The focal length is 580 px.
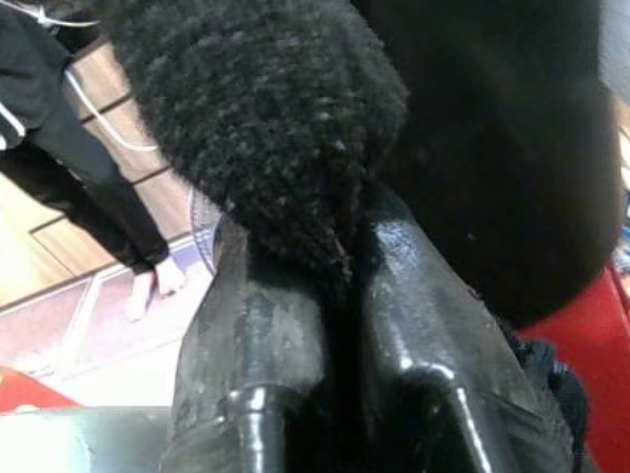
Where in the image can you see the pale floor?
(126, 355)

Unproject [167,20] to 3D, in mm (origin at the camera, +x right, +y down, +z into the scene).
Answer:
(-15, -23, 59)

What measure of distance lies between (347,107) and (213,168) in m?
0.01

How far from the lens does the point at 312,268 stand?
0.206 ft

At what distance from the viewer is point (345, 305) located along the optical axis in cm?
6.4

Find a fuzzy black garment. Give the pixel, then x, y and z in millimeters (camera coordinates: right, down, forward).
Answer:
[238, 76], at (-8, -16, 58)

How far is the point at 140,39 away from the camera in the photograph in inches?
2.37

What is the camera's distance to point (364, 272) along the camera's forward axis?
63mm

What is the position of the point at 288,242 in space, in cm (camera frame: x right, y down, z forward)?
(-0.3, 0.1, 6.2)

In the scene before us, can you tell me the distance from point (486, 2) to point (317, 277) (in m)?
0.21

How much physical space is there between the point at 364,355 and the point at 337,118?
25 millimetres

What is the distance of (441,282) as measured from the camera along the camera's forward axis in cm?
6.2

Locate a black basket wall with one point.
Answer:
(506, 106)

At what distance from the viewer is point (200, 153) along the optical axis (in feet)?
0.20

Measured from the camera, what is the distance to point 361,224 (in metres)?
0.07

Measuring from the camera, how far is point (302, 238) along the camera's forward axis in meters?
0.06

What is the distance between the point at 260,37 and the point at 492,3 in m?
0.21
